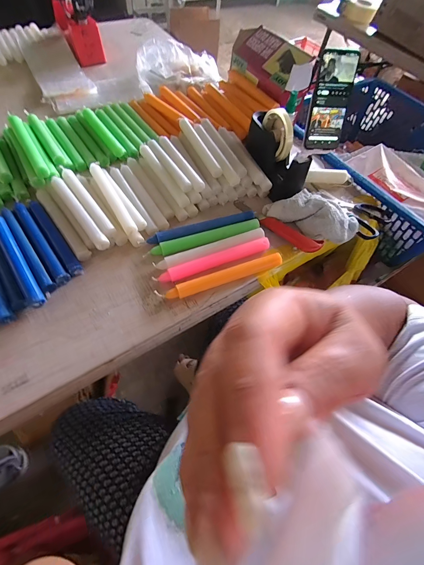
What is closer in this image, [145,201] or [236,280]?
[236,280]

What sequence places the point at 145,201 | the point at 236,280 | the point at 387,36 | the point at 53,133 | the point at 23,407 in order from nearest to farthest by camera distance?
the point at 23,407 < the point at 236,280 < the point at 145,201 < the point at 53,133 < the point at 387,36

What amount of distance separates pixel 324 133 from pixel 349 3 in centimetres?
125.4

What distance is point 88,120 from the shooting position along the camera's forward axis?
0.61 meters

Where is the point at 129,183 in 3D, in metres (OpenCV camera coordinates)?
(-0.170, -0.205, 0.544)

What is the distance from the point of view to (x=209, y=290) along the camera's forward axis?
1.457ft

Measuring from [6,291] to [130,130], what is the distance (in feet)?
1.49

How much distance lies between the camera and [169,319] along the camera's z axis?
420 millimetres

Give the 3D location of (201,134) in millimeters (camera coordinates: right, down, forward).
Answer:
(-24, -326, 581)

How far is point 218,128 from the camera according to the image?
2.021 feet

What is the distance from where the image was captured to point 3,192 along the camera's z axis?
501 millimetres

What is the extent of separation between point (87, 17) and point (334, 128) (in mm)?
783

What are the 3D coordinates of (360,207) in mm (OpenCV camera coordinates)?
(315, -159, 559)

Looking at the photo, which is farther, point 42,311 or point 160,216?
point 160,216

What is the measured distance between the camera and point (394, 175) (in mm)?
662

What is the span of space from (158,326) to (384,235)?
55.3cm

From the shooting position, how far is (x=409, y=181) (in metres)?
0.65

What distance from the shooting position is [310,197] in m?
0.52

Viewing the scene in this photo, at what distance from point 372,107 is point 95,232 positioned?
3.320 ft

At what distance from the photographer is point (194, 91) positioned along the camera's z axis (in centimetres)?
71.7

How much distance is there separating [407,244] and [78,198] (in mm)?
678

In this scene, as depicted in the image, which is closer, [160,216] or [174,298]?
[174,298]

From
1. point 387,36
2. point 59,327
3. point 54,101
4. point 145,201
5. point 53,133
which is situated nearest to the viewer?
point 59,327
